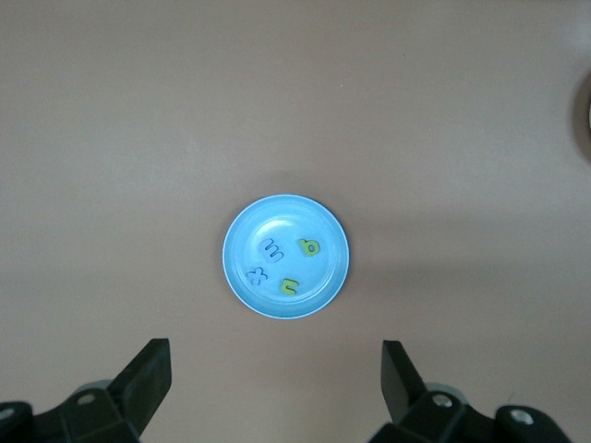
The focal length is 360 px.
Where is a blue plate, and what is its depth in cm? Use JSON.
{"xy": [286, 248], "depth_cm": 58.4}
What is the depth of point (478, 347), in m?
0.606
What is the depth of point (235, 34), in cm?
56.0
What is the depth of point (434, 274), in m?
0.595
